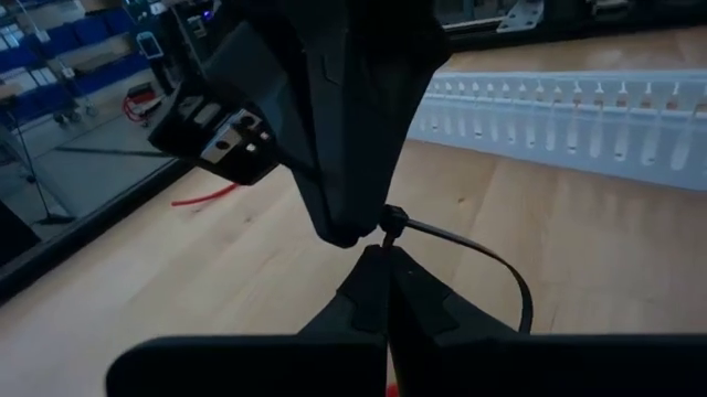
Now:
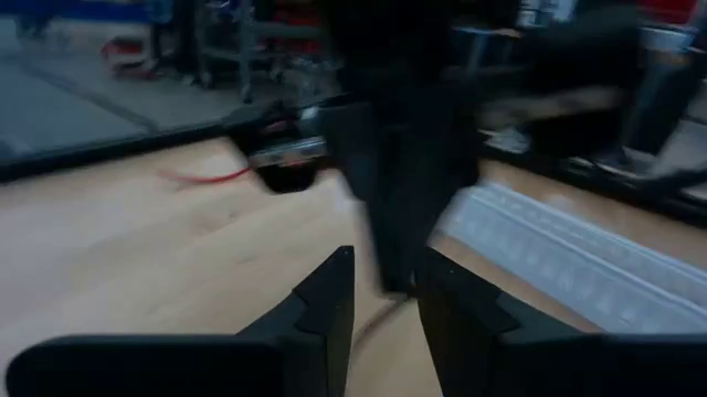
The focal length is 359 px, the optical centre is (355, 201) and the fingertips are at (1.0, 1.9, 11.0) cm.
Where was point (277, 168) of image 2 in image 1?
[237, 157]
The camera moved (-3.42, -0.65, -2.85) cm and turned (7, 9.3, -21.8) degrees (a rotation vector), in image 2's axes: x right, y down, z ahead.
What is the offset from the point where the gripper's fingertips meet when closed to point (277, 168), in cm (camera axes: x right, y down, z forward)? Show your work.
Match in image 1: (237, 157)
Lens distortion: small
With the camera's turn undone = (237, 157) rotated by (-7, -9.3, 21.8) degrees = (190, 145)
Disparity in x = 190 - 277 = -87 px
Pixels from centre = 190 - 355 = -165 px
Depth = (focal length × move right - pixels from centre × move ahead) / disparity = (359 × (-3.42) - (-165) × (-2.85)) / (-87) = (-1227.78 - 470.25) / (-87) = -1698.03 / (-87) = 19.5 cm
Right of the camera = (x - centre x) × depth / focal length = (277 - 355) × 19.5 / 359 = -4.2 cm
Down from the camera = (y - centre y) × depth / focal length = (168 - 201) × 19.5 / 359 = -1.8 cm
Offset = (right, down, depth) - fingertips = (-4.2, -1.8, 19.5) - (1.0, 1.9, 11.0) = (-5.2, -3.7, 8.5) cm
Between the fingers? no
